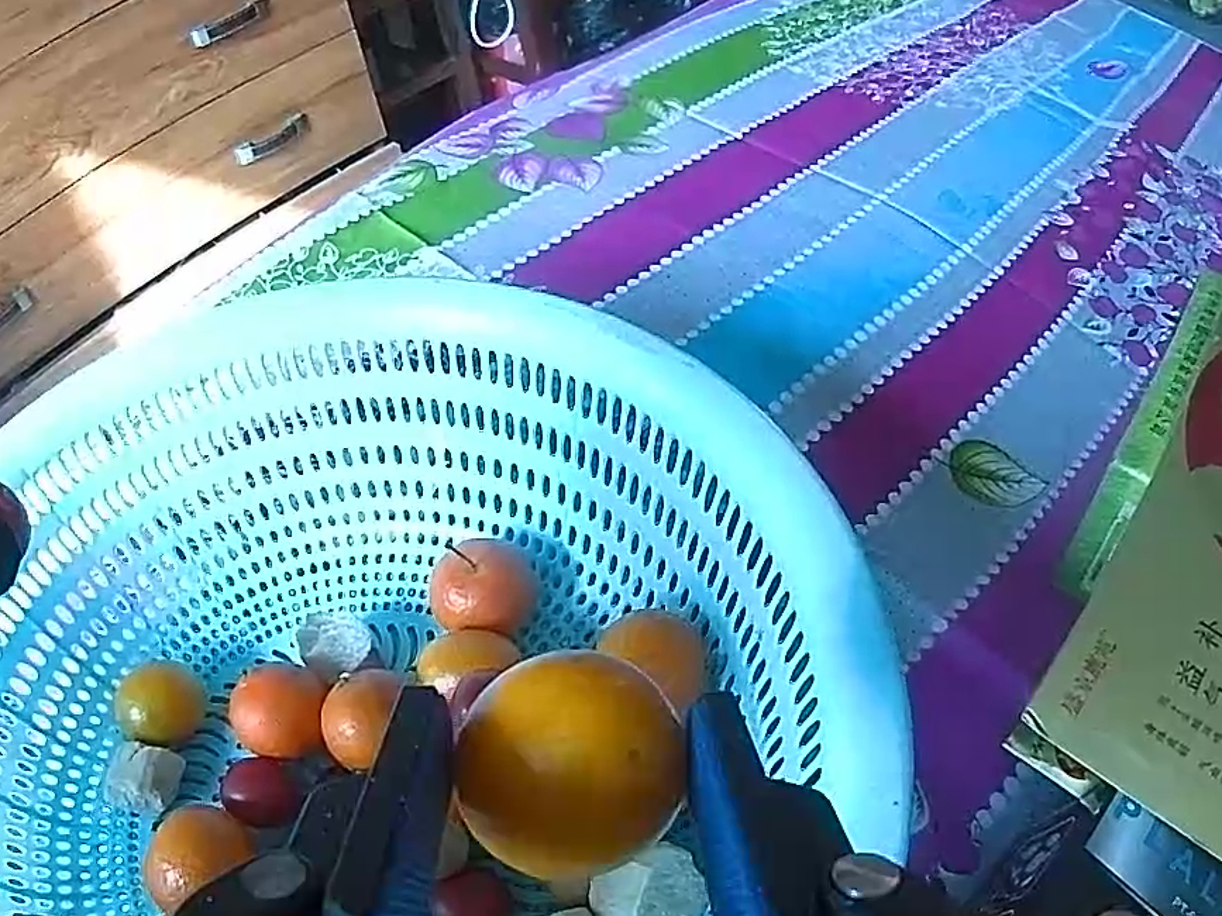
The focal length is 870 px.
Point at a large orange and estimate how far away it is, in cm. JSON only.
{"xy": [571, 758], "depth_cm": 10.9}
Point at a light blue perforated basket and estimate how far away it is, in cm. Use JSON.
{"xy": [712, 431], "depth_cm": 26.5}
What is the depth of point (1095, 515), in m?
0.289
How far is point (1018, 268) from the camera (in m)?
0.448
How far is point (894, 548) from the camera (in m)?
0.348
